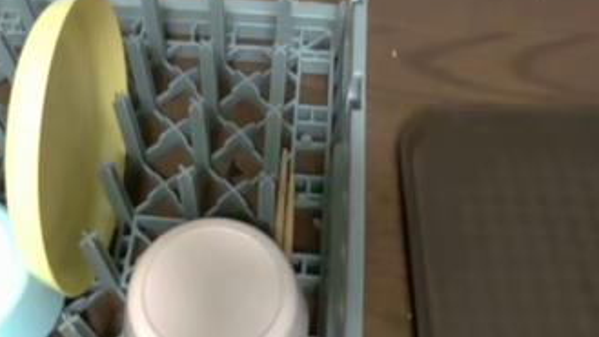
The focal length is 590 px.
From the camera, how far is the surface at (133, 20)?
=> about 535mm
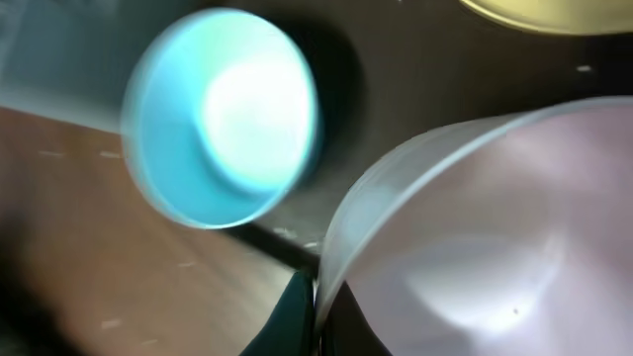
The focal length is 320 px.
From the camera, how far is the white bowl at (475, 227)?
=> about 123mm
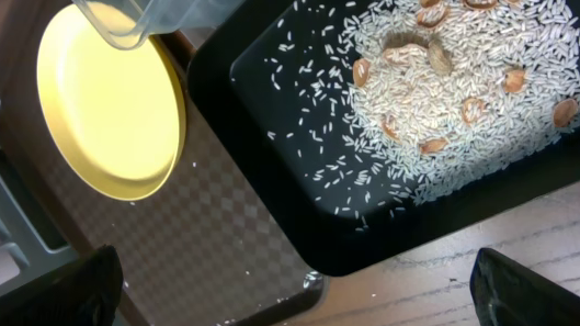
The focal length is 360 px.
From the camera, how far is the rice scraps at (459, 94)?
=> about 214mm
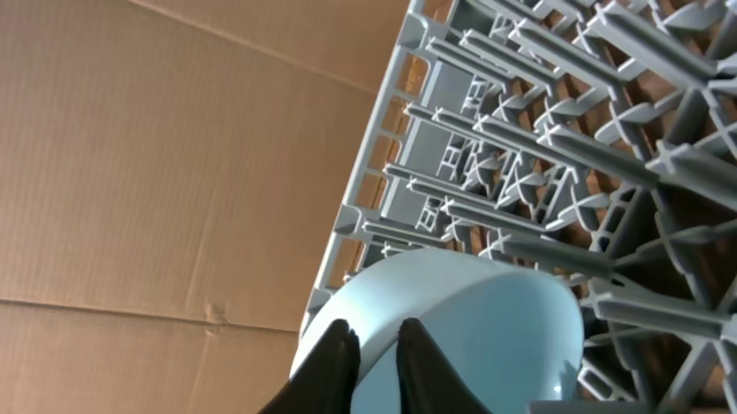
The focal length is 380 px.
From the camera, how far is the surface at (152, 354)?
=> about 536mm
